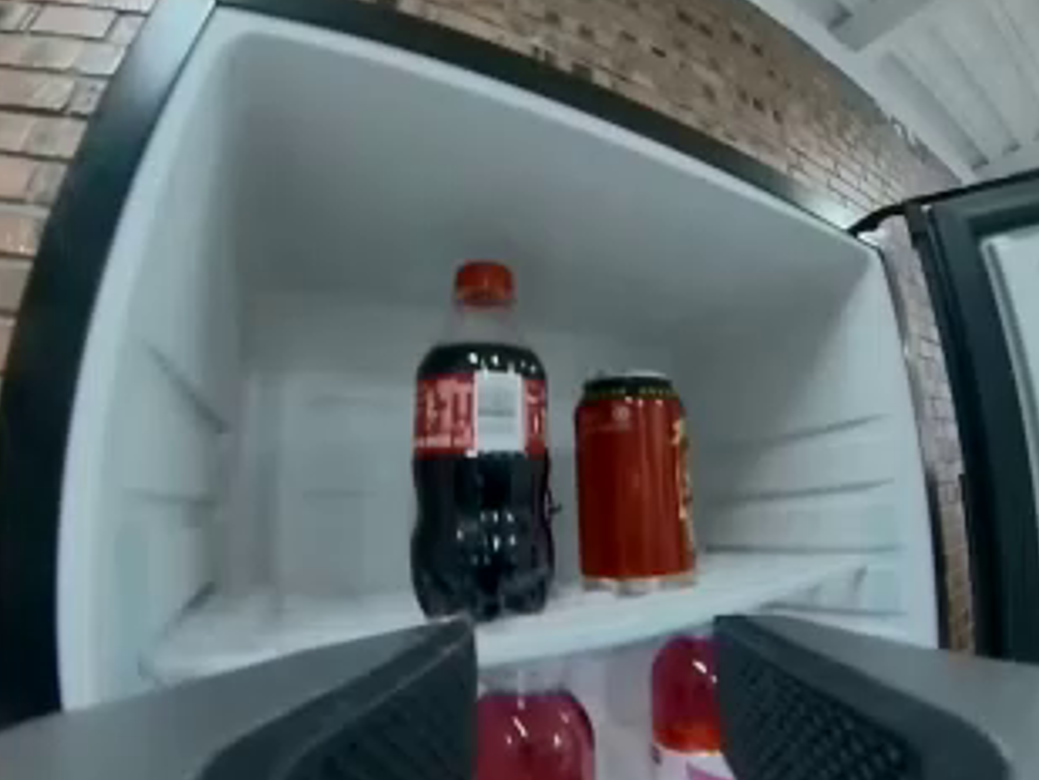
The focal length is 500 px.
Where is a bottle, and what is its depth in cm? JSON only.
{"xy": [479, 556], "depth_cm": 19.4}
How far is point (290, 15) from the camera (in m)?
0.139
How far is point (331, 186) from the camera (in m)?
0.214
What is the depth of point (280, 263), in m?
0.273
